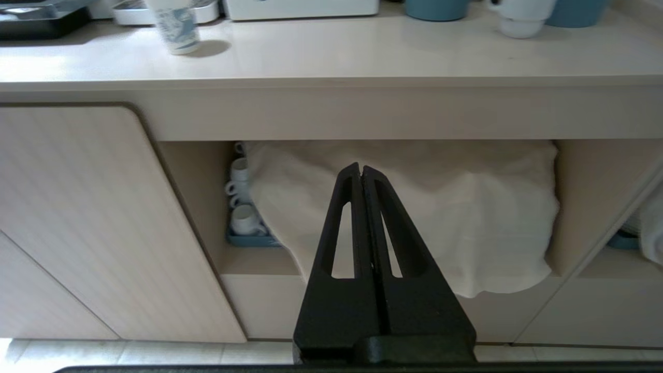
What is the direct line distance between the spot at (x=18, y=20) and the spot at (x=51, y=319) in meters? Answer: 0.860
Estimate how far from the lens the spot at (x=203, y=119) is. Measure in meters. Answer: 0.506
Identify the one closer to the camera: the spot at (x=575, y=160) or the spot at (x=267, y=135). Answer: spot at (x=267, y=135)
Estimate the camera's range to the spot at (x=51, y=319). Measure in meters. Answer: 0.987
camera to the spot at (x=545, y=170) distance pls
Measure in meters. Answer: 0.764
